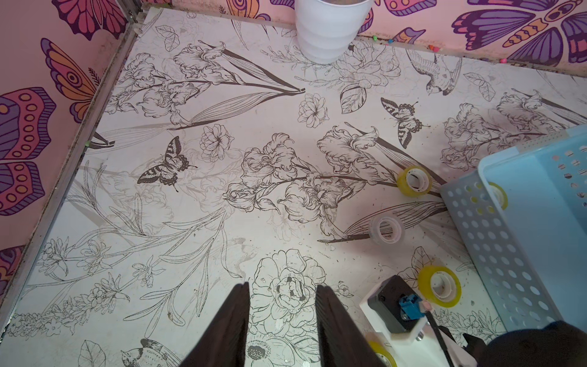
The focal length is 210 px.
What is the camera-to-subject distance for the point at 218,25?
16.44 inches

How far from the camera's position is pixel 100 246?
300 mm

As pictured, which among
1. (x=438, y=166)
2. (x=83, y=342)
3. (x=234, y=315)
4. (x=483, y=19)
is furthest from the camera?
(x=483, y=19)

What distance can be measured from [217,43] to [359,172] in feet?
1.163

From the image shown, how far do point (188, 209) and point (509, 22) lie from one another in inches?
24.81

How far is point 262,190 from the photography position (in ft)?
1.076

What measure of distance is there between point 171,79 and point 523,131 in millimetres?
644

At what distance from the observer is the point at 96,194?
32.0 centimetres

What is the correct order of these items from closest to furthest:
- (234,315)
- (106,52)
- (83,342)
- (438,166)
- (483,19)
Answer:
(234,315) < (83,342) < (438,166) < (483,19) < (106,52)

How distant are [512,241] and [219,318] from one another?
327mm

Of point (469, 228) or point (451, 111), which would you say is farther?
point (451, 111)

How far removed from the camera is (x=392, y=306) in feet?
0.609

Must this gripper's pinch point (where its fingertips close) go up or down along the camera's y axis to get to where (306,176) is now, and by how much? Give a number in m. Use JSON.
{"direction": "up", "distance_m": 0.056}

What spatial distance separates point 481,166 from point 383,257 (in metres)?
0.166

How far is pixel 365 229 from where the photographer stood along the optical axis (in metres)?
0.316

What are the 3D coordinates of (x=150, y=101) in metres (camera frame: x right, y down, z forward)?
(-0.237, -0.131, 0.367)

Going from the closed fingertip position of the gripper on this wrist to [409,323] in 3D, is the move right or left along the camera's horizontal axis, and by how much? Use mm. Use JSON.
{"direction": "right", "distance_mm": 112}

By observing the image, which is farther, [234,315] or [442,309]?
[442,309]

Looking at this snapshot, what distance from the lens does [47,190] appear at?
36.0cm

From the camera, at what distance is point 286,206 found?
32.2 centimetres

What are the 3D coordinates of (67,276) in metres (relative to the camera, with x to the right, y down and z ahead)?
(-0.304, 0.128, 0.288)

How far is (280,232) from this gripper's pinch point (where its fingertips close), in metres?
0.217

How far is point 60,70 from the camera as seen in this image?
353mm

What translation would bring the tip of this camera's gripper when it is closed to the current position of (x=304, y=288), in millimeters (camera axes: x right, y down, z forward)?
(29, 94, 196)

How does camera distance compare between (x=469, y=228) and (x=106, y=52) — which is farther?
(x=106, y=52)

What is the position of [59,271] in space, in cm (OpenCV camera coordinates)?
(-31.7, 12.1, 29.0)

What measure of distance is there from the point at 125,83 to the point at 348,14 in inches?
15.54
